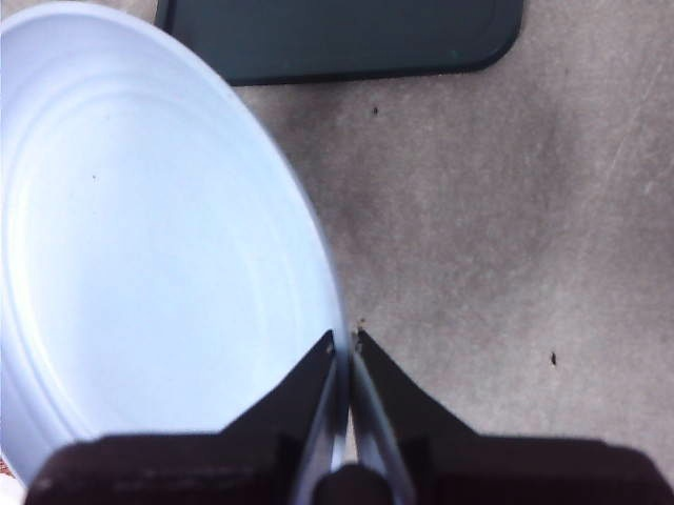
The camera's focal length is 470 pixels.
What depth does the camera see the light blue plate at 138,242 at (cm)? About 17.3 centimeters
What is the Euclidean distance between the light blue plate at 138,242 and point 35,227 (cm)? About 5.2 centimeters
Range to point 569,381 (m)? About 0.225 meters
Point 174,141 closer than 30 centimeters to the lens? Yes
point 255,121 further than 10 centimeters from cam Yes
